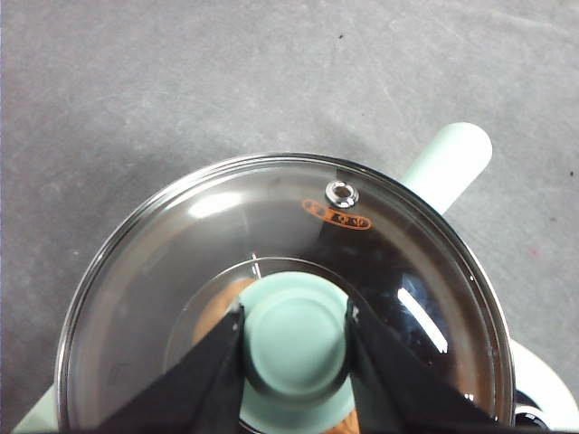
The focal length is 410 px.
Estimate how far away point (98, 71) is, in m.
0.358
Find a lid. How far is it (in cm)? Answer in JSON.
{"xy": [242, 221], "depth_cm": 17.7}
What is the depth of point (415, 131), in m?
0.362
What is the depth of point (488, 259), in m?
0.323
